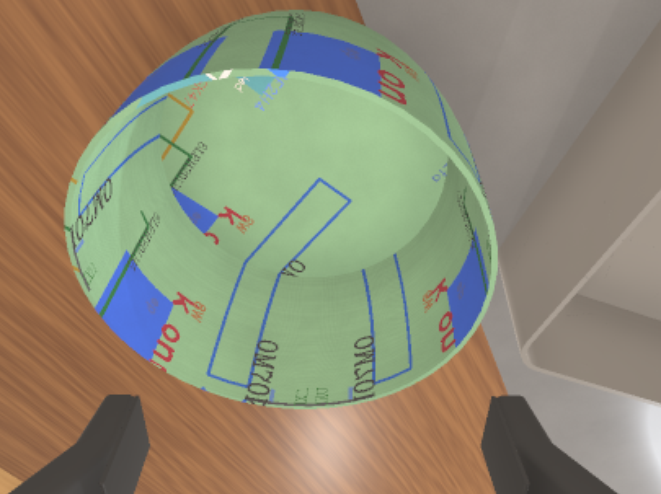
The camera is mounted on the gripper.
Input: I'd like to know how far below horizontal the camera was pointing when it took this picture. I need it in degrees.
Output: 52 degrees.
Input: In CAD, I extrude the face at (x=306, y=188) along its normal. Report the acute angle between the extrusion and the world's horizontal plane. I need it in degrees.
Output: 90 degrees.
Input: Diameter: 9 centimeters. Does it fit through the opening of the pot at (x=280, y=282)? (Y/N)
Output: Y.
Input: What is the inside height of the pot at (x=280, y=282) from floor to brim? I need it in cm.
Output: 9 centimeters.
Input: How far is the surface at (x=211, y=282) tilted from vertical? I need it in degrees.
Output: 8 degrees.
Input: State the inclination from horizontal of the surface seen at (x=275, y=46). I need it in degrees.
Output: 89 degrees.
